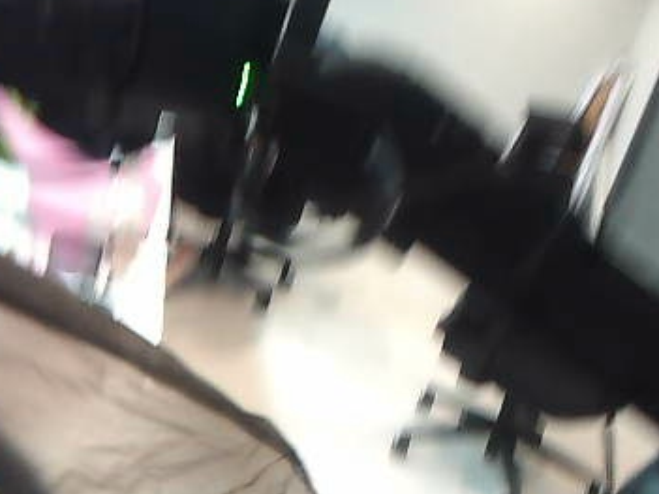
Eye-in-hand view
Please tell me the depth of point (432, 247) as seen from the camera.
0.31 metres.
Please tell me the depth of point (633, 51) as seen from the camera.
5.13 metres.
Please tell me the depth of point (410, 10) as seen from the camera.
4.62 metres.
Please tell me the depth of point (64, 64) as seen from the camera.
0.26 metres.
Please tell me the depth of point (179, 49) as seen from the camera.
0.28 metres.
